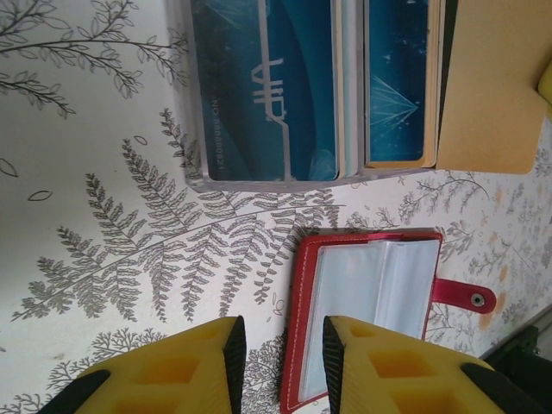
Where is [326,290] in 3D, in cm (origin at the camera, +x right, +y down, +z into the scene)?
(2.7, 4.7, 19.3)

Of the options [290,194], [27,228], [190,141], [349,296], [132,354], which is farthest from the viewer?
[349,296]

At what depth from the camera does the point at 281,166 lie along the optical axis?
0.380 ft

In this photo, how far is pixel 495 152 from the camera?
0.439ft

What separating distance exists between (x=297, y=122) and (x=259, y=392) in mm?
152

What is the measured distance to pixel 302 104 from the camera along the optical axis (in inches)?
4.30

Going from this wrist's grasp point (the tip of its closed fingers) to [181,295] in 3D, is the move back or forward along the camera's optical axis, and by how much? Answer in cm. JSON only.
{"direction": "forward", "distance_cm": 5.5}

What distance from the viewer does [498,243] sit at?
1.228 feet

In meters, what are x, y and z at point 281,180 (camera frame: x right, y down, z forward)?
(0.001, -0.009, 0.117)

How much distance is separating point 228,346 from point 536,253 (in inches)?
21.73

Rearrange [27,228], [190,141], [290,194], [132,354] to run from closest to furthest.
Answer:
[132,354]
[27,228]
[190,141]
[290,194]

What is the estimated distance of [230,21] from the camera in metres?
0.116

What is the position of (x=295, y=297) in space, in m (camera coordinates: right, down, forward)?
(0.009, 0.049, 0.183)

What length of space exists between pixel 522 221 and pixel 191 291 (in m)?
0.432

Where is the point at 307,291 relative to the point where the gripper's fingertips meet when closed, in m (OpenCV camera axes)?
(0.014, 0.012, 0.092)

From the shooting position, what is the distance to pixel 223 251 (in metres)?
0.159

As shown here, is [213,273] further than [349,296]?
No

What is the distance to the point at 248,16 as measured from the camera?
0.111m

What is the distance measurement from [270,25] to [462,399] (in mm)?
109

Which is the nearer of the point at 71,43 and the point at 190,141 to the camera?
the point at 71,43

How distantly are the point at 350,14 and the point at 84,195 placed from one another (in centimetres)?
11.0

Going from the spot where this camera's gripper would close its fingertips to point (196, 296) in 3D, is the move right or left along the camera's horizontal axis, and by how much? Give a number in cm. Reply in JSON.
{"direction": "left", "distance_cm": 4.0}

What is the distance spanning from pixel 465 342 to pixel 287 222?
0.979ft

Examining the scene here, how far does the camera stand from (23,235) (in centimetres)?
11.1

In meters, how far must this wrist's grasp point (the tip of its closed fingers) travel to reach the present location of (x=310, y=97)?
0.072

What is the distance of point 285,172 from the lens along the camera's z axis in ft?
0.379

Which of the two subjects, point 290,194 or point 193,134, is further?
point 290,194
